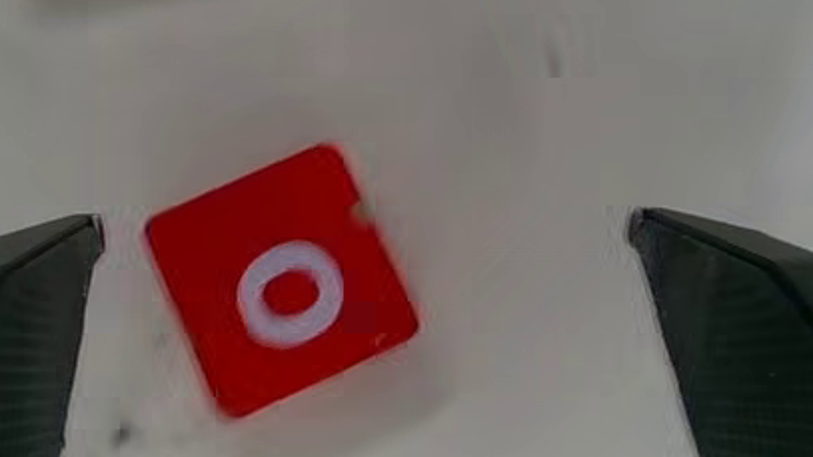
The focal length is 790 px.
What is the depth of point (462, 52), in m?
0.139
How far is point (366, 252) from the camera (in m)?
0.123
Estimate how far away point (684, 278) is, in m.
0.092
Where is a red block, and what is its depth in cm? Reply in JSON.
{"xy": [278, 274], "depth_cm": 12.1}
